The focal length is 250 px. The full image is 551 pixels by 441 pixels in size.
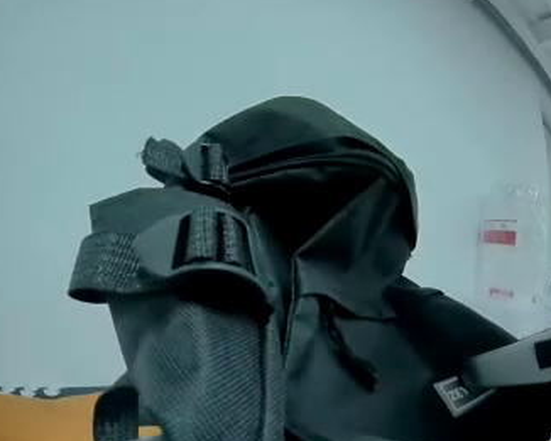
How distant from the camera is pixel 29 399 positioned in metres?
0.301

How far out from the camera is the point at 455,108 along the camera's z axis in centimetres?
104.0

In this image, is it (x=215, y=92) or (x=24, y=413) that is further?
(x=215, y=92)

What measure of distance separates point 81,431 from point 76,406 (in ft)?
0.310

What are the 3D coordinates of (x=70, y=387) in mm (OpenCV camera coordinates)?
(-505, 375, 409)

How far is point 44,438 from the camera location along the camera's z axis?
0.226 m

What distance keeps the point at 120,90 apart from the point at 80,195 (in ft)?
0.908

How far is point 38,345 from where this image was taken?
405mm

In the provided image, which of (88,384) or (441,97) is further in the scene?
(441,97)

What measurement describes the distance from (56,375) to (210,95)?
809mm

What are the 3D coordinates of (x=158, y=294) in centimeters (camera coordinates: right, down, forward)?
(-4.3, 2.6, 8.5)

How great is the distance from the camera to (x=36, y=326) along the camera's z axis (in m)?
0.413

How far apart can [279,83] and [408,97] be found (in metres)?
0.521

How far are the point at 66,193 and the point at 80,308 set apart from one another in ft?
0.889

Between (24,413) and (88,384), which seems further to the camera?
(88,384)

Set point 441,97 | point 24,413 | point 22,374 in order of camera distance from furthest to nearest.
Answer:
1. point 441,97
2. point 22,374
3. point 24,413

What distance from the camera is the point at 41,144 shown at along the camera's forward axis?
478 millimetres

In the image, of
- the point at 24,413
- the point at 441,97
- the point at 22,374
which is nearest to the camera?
the point at 24,413

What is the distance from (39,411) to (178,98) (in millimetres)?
774

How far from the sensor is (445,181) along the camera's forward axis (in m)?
0.961

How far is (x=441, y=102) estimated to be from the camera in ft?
3.300

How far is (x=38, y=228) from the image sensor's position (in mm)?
453

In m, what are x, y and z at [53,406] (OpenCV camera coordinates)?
(-0.457, 0.346, 0.308)
